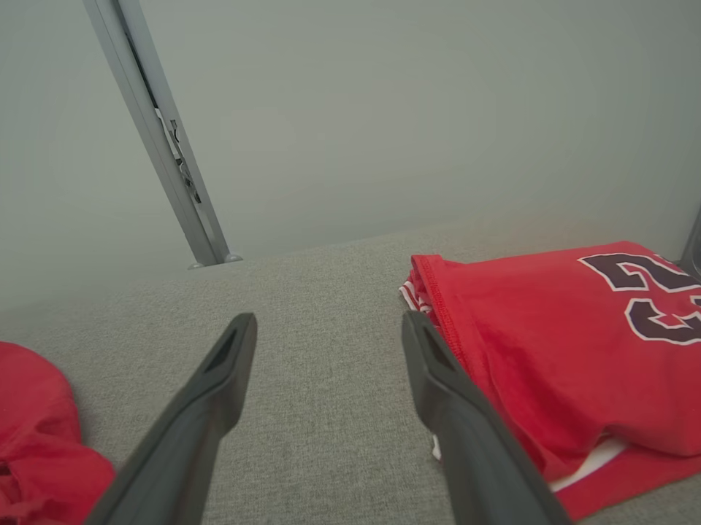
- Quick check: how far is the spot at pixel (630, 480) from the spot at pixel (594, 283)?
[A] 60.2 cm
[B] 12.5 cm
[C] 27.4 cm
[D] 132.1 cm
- [B]
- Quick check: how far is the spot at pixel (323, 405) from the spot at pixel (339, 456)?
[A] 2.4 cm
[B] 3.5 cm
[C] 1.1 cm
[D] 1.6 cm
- [B]
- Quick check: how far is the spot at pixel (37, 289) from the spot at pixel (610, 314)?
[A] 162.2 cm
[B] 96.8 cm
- [B]
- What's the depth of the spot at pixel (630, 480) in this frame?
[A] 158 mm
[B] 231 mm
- [A]
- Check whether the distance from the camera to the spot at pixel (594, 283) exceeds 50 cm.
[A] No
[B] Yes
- [A]
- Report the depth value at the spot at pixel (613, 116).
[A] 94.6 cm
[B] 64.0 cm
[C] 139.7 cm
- [B]
